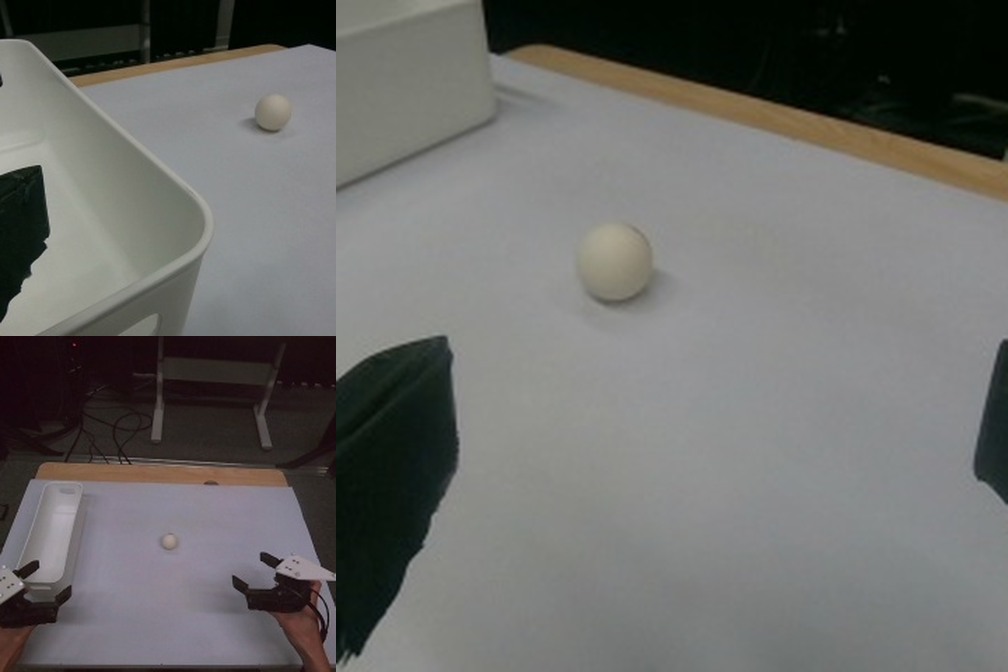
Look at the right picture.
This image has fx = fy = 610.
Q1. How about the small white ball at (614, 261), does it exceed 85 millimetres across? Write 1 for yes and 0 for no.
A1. 0

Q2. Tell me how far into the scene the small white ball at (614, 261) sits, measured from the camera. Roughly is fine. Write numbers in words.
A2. Two hundred ninety-nine millimetres

